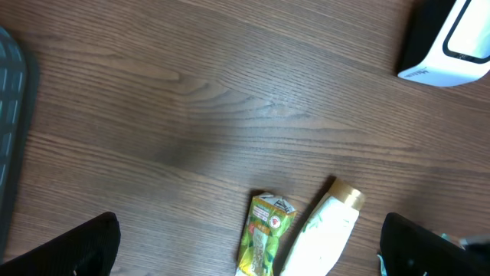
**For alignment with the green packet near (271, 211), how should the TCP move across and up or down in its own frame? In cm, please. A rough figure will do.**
Right: 3 cm, down: 15 cm

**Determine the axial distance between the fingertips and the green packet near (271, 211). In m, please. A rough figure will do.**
Approx. 0.17 m

